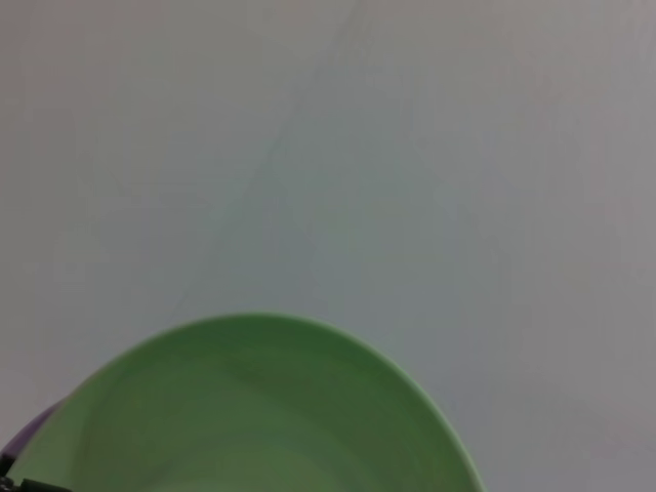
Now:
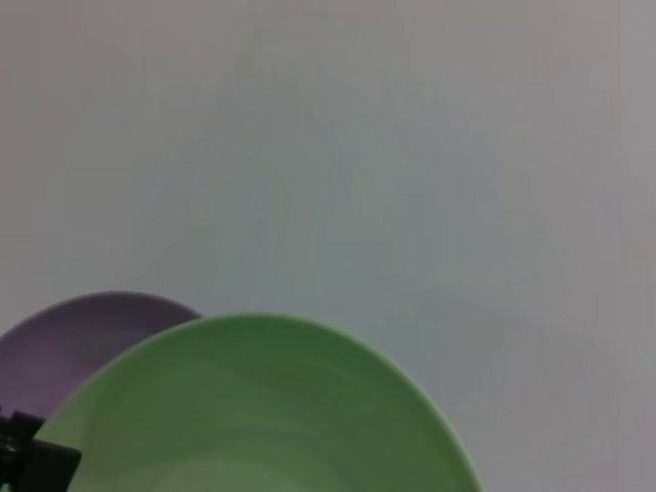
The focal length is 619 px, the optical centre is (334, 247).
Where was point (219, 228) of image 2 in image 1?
[259, 300]
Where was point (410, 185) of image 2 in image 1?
[456, 257]
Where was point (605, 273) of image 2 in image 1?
out of view
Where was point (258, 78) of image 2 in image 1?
[301, 150]
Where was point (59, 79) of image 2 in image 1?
[107, 152]
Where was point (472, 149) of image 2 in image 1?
[521, 220]
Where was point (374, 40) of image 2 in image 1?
[418, 112]
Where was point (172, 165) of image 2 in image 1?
[214, 236]
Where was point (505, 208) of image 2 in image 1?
[559, 283]
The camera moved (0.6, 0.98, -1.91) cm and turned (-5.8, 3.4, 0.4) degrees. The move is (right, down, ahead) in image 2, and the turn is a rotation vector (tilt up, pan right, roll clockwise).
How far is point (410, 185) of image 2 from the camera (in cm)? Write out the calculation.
Match in image 1: (456, 257)
Lens distortion: small
Without the rotation = (456, 257) rotated by (5.8, -3.4, -0.4) degrees = (418, 194)
Shift in y = 194 - 185 = 9 px, too small to triangulate
Depth by eye ≈ 60.2 cm
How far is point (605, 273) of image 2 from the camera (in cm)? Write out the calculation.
Match in image 1: out of view, so can't triangulate
Depth by eye ≈ 56.3 cm
